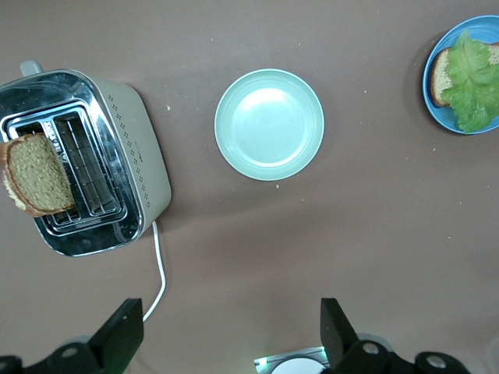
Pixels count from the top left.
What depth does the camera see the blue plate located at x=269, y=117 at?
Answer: The z-distance from the camera to the blue plate located at x=269, y=117 is 56.1 centimeters.
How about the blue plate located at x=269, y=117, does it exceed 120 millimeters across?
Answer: yes
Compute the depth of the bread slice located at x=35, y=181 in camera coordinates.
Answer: The bread slice located at x=35, y=181 is at a depth of 38.2 centimeters.
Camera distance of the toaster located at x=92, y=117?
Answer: The distance between the lens and the toaster located at x=92, y=117 is 38.8 centimeters.
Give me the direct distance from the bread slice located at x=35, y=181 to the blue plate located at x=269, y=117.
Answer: The Euclidean distance from the bread slice located at x=35, y=181 to the blue plate located at x=269, y=117 measures 37.8 centimeters.
